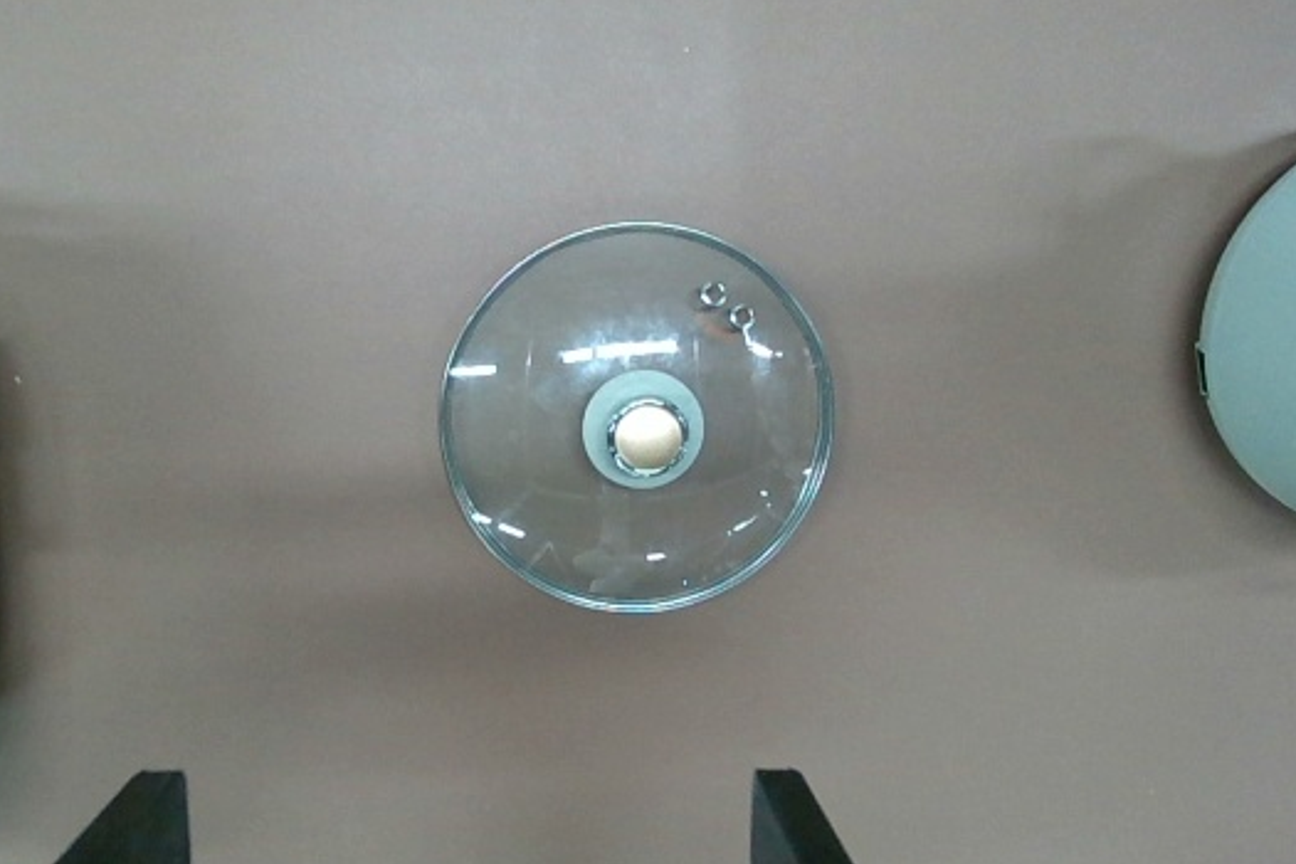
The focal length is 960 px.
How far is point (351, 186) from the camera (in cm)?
56.2
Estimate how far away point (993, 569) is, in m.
0.607
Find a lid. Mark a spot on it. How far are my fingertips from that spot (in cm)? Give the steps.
Where the fingertips would meet: pixel (473, 792), depth ≈ 16.4 cm
Lid: pixel (638, 408), depth ≈ 53.6 cm
Forward = object depth − fingertip depth = 53.6 − 16.4 = 37.2 cm
Right of the fingertips ≈ 6.9 cm
Down from the fingertips ≈ -7.5 cm
Distance = √(forward² + right² + down²) = √(37.2² + 6.9² + (-7.5)²) = 38.6 cm
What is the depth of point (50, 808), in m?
0.632
